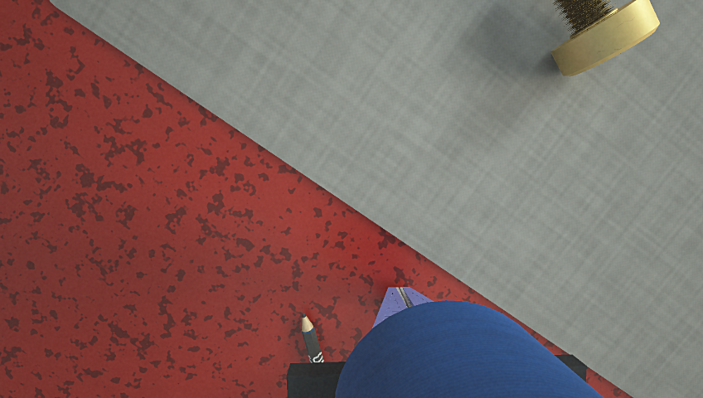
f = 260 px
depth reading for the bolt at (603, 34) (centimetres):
9.7
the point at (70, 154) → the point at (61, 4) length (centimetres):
6.6
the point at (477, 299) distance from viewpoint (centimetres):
13.8
